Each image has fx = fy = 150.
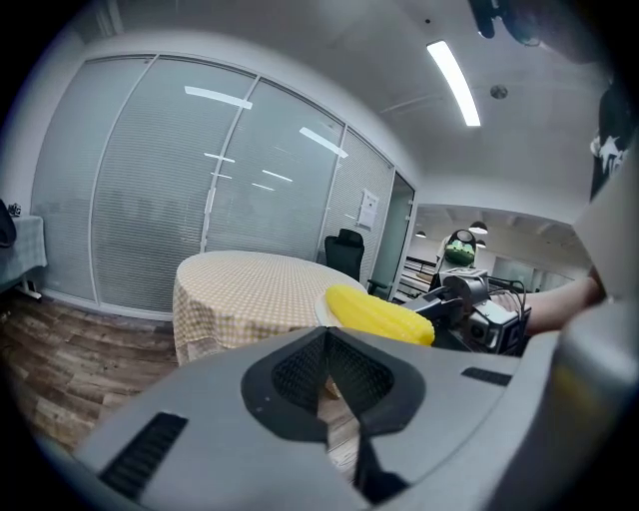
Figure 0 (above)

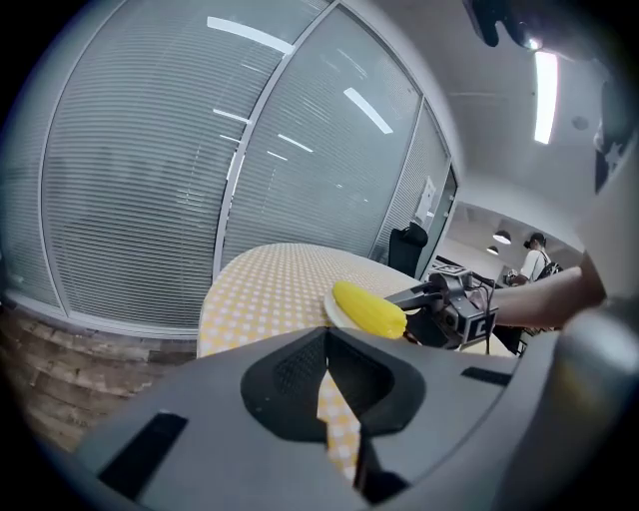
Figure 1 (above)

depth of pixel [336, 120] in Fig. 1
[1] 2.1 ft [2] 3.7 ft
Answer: [1]
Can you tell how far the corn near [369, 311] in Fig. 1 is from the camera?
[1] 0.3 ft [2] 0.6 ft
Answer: [2]
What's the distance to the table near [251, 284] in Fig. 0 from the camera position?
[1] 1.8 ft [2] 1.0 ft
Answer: [1]
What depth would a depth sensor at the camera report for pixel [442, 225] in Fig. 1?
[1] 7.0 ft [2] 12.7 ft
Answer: [1]
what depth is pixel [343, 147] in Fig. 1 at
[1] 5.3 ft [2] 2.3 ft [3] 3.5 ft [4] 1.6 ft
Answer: [2]
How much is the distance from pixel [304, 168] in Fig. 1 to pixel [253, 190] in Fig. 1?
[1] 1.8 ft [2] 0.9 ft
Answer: [2]
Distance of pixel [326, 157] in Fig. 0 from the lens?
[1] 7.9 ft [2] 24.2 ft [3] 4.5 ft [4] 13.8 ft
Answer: [3]
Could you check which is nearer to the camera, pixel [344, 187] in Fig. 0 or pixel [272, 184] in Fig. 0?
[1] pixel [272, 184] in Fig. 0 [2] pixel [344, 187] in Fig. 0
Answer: [1]
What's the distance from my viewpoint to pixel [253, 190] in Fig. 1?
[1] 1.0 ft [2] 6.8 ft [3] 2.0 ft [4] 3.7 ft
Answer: [3]
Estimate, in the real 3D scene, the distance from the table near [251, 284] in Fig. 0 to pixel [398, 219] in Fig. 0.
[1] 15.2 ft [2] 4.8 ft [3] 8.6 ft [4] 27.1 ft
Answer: [3]
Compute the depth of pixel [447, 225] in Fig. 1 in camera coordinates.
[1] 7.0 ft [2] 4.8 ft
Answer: [1]
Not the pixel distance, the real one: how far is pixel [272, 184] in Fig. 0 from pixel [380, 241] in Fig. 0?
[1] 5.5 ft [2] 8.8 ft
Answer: [1]
